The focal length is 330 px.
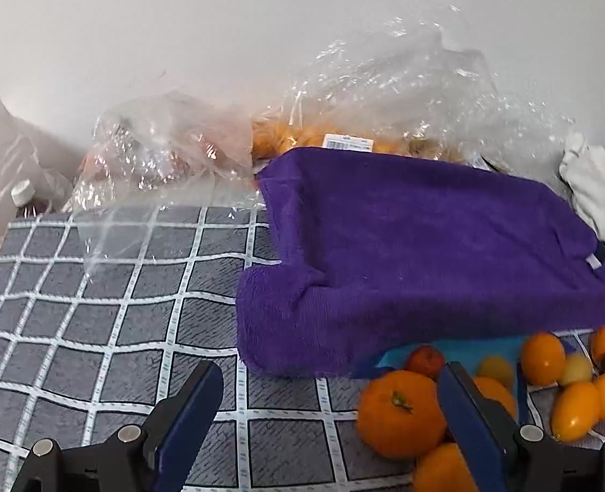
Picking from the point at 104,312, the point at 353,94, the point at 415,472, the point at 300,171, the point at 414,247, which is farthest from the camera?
the point at 353,94

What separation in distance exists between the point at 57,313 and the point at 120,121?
21.0 cm

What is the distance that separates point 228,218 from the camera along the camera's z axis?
10.84 inches

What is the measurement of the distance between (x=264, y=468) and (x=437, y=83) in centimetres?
47.3

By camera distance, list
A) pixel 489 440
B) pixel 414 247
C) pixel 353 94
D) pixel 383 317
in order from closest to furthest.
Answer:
pixel 489 440 < pixel 383 317 < pixel 414 247 < pixel 353 94

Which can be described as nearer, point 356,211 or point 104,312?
point 104,312

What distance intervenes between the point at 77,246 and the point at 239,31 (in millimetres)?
321

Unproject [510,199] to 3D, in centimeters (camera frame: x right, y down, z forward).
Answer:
(25.0, -6.3, 34.4)

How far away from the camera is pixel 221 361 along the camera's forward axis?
17.0 centimetres

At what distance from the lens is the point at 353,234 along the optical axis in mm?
268

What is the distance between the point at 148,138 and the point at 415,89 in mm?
338

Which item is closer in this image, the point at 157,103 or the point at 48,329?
the point at 48,329

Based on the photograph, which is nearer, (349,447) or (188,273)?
(349,447)

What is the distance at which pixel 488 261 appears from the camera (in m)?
0.256

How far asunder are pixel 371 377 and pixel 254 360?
2.54 inches

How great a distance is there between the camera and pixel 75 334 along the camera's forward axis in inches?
6.82

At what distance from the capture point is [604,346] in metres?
0.162

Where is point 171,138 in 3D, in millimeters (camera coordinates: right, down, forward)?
(-129, -106, 295)

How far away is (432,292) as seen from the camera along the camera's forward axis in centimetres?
17.3

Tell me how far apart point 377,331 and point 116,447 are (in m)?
0.141

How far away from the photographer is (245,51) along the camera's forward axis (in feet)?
1.247

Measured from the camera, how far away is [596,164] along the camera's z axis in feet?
1.100

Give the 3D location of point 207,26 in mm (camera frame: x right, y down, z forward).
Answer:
(-128, -288, 352)
